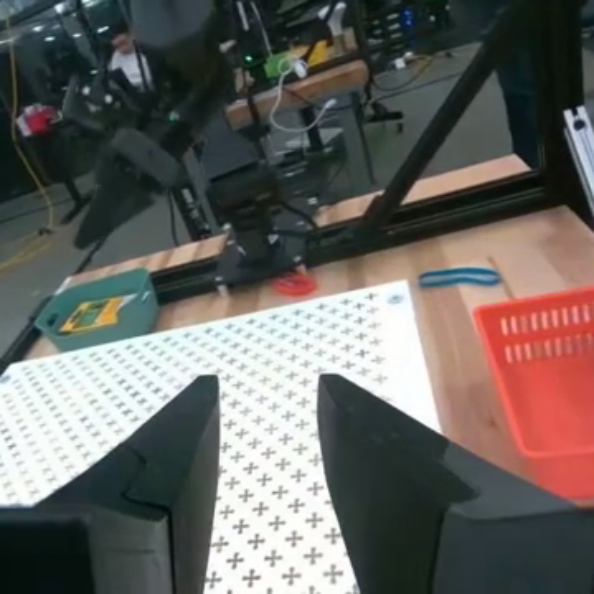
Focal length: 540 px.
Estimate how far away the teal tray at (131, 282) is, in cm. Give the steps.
Actual span: about 16.5 cm
Edge pixels: (38, 329), (156, 297)
Span in the image = sqrt((156 - 38)^2 + (329 - 297)^2) = 122 px
Distance = focal length * actual span / span in the image = 540 * 16.5 / 122 = 73.0 cm
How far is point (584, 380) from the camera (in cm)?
38.8
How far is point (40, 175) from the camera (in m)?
4.707
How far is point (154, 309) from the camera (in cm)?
71.8
